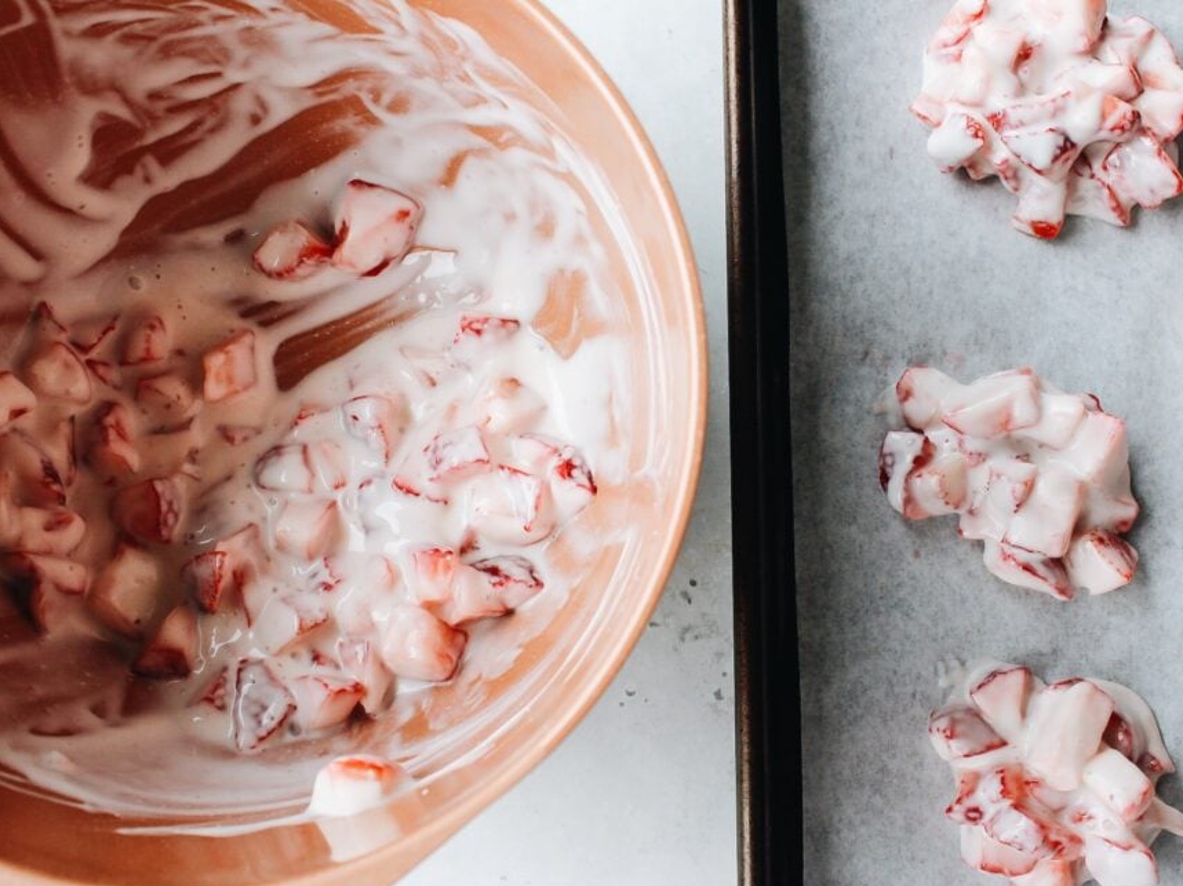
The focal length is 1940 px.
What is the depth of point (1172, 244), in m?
0.400
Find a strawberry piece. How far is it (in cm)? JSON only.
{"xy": [1066, 730], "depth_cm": 38.3}
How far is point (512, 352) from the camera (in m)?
0.387
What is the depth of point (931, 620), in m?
0.395
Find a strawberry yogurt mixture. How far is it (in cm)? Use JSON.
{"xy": [1055, 781], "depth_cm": 38.6}
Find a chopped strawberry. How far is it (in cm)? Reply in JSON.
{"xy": [374, 228], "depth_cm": 38.7}
